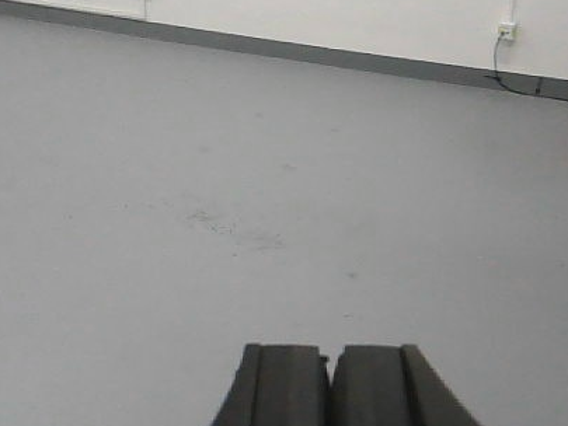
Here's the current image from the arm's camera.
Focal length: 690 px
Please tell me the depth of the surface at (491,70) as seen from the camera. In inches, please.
134.5 in

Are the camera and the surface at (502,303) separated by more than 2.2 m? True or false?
False

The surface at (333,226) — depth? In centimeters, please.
209.2 cm

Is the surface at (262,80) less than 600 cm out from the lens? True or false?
True

